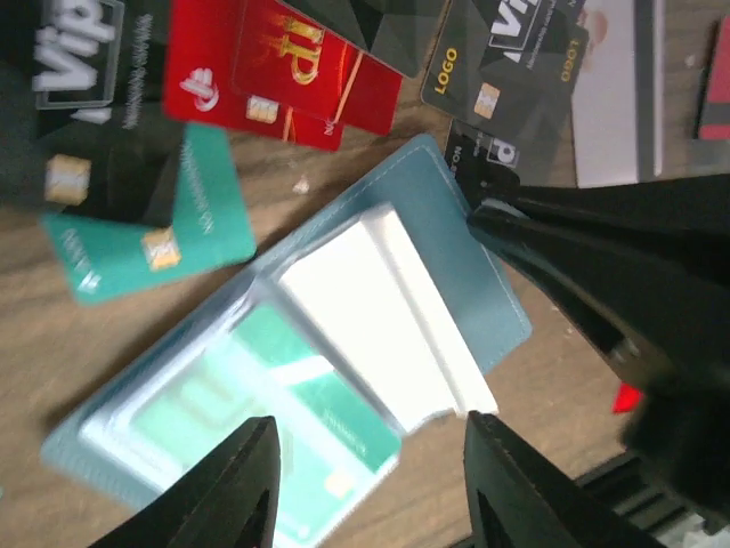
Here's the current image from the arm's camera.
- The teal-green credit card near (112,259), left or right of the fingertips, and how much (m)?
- Left 0.077 metres
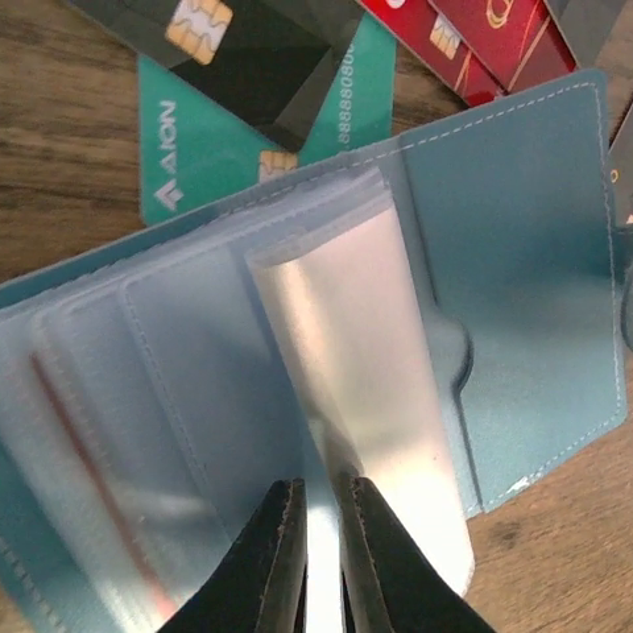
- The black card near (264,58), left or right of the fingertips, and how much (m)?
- Left 0.011 metres
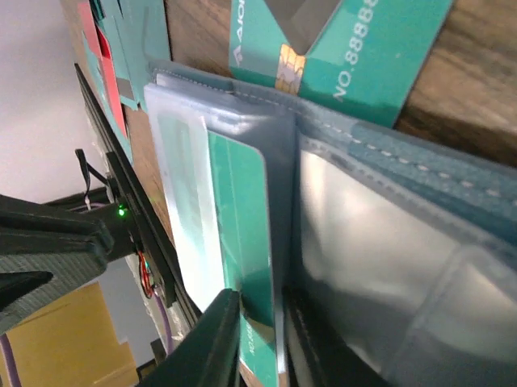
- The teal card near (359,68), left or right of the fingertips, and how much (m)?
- Right 0.016 metres
